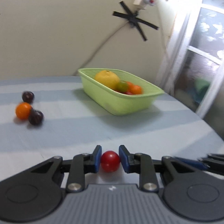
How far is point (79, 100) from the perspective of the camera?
0.274 metres

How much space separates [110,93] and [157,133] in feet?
0.385

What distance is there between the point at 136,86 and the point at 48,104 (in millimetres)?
217

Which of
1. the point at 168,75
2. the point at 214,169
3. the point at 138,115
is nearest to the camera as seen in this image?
the point at 214,169

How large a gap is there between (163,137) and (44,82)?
330 mm

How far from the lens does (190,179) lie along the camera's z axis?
0.056 meters

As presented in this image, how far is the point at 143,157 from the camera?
0.098 m

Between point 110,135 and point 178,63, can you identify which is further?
point 178,63

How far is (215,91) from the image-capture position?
384mm

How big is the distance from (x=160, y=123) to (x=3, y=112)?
1.072ft

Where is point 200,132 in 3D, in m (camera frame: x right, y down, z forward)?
(0.247, 0.054, 0.292)

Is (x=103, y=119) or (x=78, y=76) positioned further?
(x=78, y=76)

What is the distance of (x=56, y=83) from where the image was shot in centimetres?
33.4

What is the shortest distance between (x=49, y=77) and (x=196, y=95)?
0.613 metres

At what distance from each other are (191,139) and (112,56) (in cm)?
38.6

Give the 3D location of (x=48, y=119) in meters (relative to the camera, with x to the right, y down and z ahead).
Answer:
(-0.106, 0.011, 0.196)

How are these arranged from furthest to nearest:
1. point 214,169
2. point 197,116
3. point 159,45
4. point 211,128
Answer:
point 159,45 → point 197,116 → point 211,128 → point 214,169

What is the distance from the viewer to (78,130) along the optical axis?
7.57 inches

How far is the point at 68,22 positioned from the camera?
30.7 centimetres

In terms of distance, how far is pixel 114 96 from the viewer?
0.224m

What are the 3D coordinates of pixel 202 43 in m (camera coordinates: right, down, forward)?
(0.418, -0.323, 0.423)

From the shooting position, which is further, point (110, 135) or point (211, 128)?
point (211, 128)

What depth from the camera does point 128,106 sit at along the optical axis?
0.239 meters
